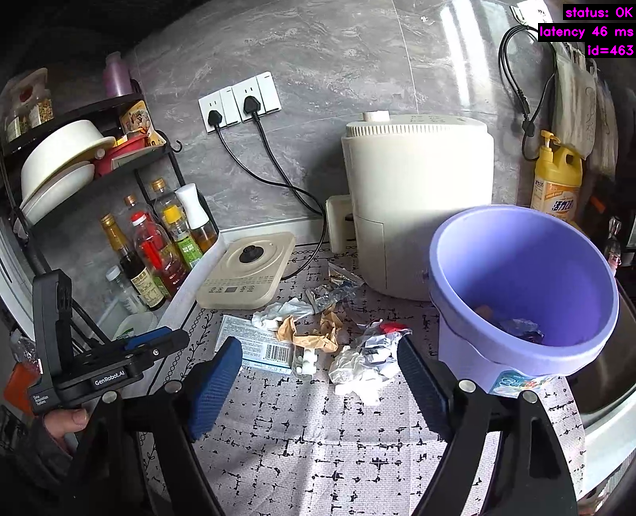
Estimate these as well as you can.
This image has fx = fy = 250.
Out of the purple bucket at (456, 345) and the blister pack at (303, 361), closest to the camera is the purple bucket.
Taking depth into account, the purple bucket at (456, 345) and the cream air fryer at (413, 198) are 16 cm apart.
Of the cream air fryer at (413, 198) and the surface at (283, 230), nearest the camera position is the cream air fryer at (413, 198).
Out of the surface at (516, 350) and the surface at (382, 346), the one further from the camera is the surface at (382, 346).
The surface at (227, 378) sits 10 cm from the camera.
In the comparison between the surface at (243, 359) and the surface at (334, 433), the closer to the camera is the surface at (334, 433).
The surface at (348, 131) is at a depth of 26 cm.
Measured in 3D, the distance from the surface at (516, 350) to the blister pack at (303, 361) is 24 cm.
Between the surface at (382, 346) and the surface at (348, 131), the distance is 25 cm.
